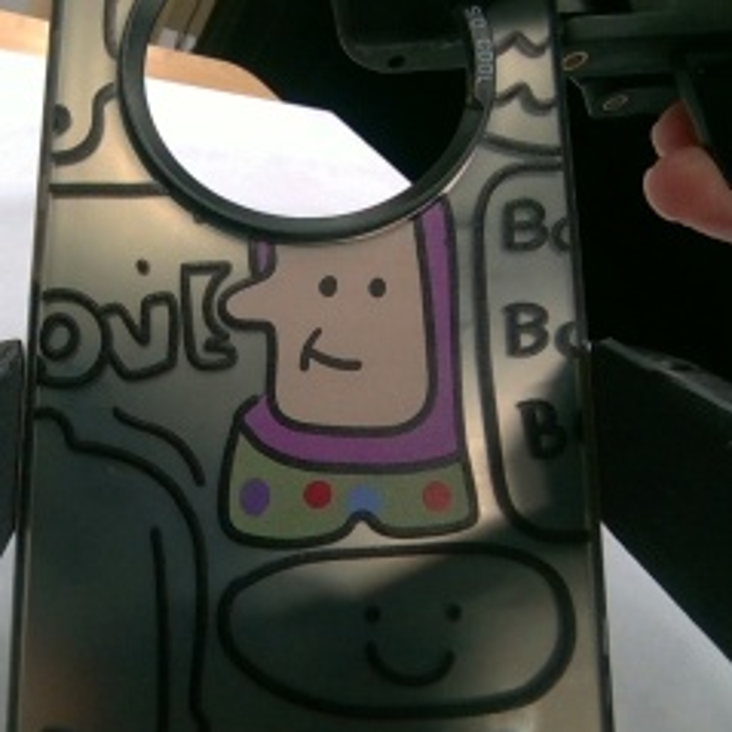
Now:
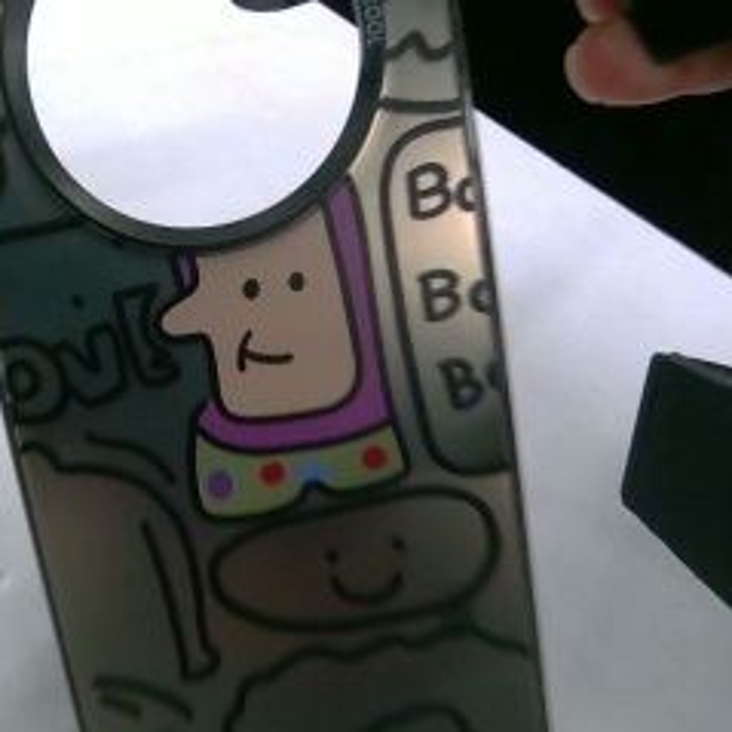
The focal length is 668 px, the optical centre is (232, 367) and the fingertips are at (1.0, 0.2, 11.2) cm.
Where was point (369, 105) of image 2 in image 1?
[575, 97]
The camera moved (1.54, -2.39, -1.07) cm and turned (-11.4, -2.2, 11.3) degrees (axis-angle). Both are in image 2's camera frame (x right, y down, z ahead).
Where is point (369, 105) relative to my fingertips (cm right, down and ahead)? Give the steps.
Match in image 1: (575, 97)
Lens distortion: small
Without the rotation = (575, 97) rotated by (11.4, 2.2, -11.3) degrees = (570, -159)
Parallax in y = -159 - 105 = -264 px
Pixels from centre = -159 - 367 = -526 px
Depth = (focal length * move down - pixels from centre * move ahead) / parallax = (668 * (-2.39) - (-526) * (-1.07)) / (-264) = (-1596.52 - 562.82) / (-264) = -2159.34 / (-264) = 8.2 cm
Right of the camera = (x - centre x) * depth / focal length = (369 - 232) * 8.2 / 668 = 1.7 cm
Down from the camera = (y - centre y) * depth / focal length = (105 - 367) * 8.2 / 668 = -3.2 cm
Offset = (right, down, depth) - fingertips = (1.7, -3.2, 8.2) - (1.0, 0.2, 11.2) = (0.7, -3.4, -3.0) cm
If I closed now, would that point be between the fingertips? no
